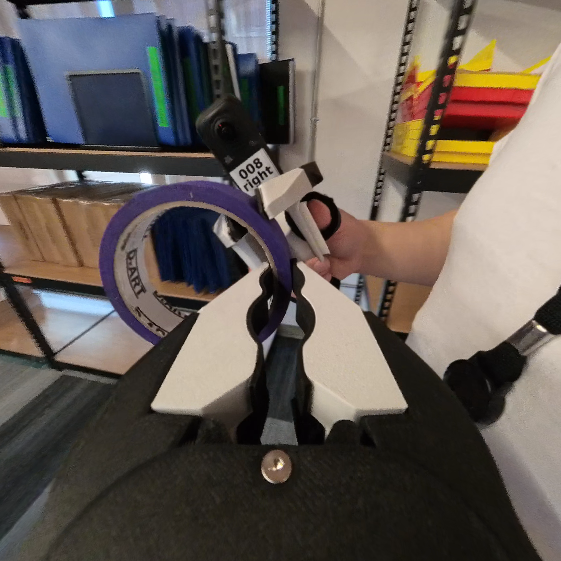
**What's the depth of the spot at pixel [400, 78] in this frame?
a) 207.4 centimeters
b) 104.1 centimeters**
b

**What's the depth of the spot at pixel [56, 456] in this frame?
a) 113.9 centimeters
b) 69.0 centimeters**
a

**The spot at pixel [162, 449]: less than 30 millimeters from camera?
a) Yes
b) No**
b

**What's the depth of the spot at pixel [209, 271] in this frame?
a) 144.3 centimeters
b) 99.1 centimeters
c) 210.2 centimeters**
b

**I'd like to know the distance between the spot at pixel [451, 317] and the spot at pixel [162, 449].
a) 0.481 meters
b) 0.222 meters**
b

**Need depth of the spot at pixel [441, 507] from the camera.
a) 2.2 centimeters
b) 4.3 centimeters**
b

